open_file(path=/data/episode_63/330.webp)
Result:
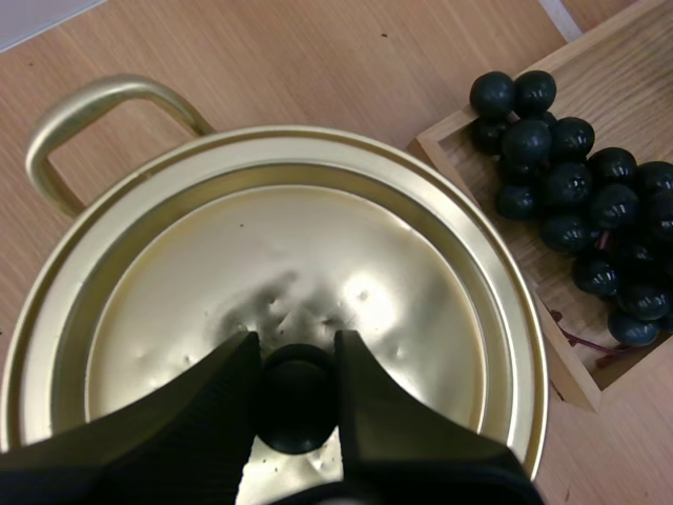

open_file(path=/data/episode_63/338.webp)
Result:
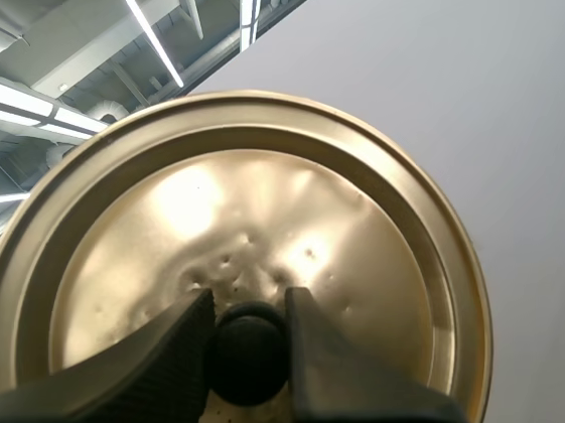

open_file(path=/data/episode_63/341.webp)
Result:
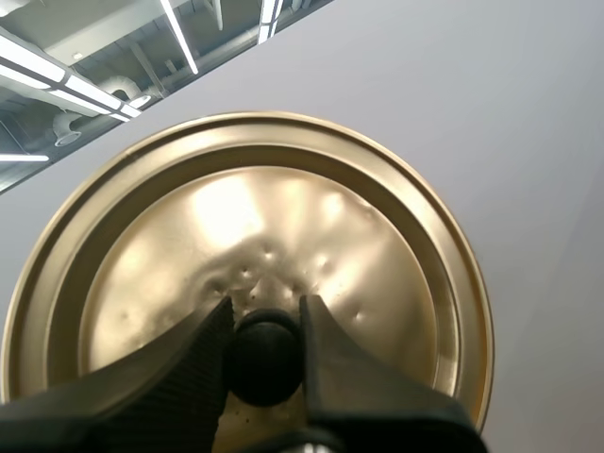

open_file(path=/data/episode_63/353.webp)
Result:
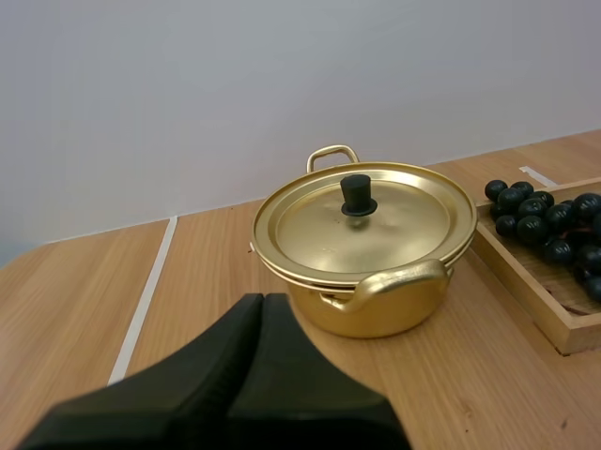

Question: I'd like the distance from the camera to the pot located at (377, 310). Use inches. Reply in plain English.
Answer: Approximately 9.4 inches.

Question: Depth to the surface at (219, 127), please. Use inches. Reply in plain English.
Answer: Approximately 17.4 inches.

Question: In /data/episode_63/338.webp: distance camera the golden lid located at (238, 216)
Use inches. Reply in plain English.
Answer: Around 6.0 inches.

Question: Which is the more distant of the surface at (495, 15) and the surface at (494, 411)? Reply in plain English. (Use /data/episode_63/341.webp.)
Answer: The surface at (494, 411) is further.

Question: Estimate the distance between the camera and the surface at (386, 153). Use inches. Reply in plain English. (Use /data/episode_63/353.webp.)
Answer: It's about 19.1 inches away.

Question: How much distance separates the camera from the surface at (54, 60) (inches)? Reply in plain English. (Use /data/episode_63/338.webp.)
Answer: About 91.0 inches from the camera.

